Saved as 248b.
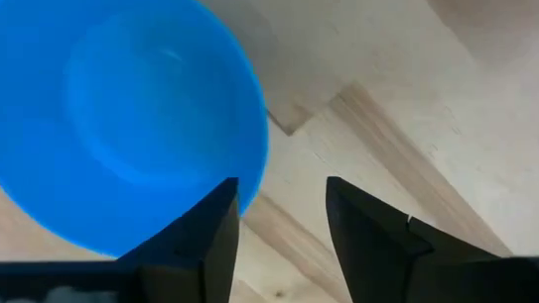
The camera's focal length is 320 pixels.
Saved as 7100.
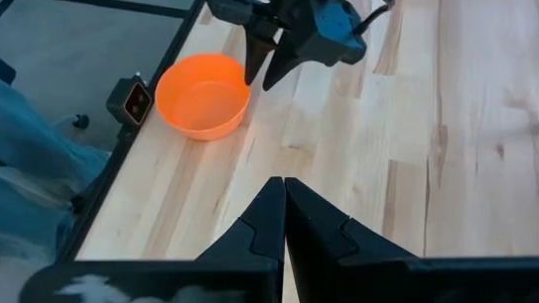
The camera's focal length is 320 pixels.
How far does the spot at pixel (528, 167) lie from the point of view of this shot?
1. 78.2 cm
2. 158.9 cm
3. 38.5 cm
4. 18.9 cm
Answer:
3. 38.5 cm
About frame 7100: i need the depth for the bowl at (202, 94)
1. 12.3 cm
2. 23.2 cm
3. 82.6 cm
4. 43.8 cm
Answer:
4. 43.8 cm
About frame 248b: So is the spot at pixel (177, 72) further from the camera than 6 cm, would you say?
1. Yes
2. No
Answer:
1. Yes
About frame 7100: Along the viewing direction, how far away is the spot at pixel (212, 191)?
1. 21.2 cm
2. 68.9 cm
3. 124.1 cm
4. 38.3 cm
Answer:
4. 38.3 cm
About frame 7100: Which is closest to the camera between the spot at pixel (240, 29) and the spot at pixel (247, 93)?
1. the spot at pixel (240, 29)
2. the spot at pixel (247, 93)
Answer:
2. the spot at pixel (247, 93)
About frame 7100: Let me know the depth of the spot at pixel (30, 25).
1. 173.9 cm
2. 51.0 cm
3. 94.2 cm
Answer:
1. 173.9 cm
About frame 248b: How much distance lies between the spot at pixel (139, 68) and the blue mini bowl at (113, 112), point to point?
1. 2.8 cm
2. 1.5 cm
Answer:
1. 2.8 cm
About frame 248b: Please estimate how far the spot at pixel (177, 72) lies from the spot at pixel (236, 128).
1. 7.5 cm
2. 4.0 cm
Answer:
2. 4.0 cm
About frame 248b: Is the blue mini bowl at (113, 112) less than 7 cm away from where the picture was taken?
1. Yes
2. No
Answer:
2. No
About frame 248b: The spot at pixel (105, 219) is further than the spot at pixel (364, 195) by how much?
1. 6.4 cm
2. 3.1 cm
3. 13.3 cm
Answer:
1. 6.4 cm
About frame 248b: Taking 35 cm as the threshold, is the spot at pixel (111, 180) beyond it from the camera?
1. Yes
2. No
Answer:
2. No
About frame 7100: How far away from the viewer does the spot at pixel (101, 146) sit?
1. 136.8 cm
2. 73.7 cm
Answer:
1. 136.8 cm
